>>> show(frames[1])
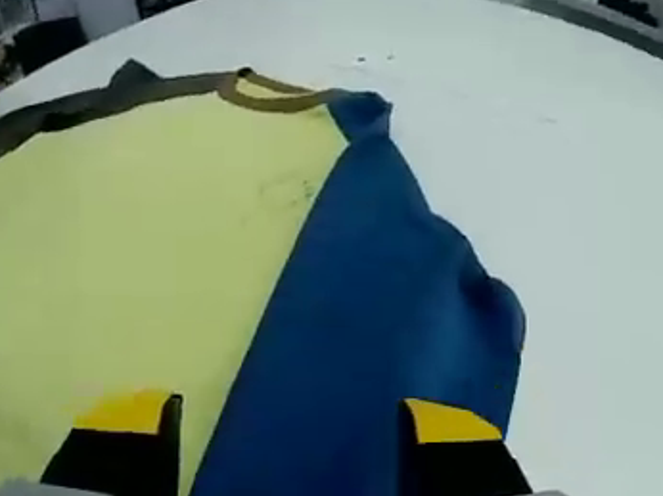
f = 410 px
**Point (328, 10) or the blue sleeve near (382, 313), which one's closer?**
The blue sleeve near (382, 313)

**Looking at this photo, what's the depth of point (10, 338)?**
0.161 m

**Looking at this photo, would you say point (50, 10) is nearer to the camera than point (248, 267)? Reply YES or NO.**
NO

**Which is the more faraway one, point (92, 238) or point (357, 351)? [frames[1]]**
Point (92, 238)

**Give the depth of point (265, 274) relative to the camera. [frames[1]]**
0.202 m

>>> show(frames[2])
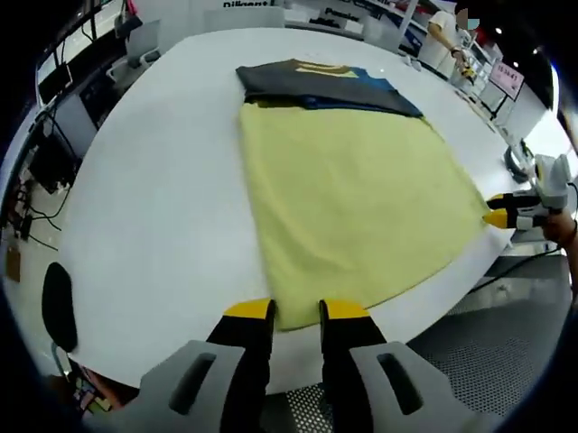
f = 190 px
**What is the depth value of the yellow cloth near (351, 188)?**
0.174 m

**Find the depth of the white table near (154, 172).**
0.155 m

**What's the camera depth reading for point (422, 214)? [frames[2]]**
0.176 m

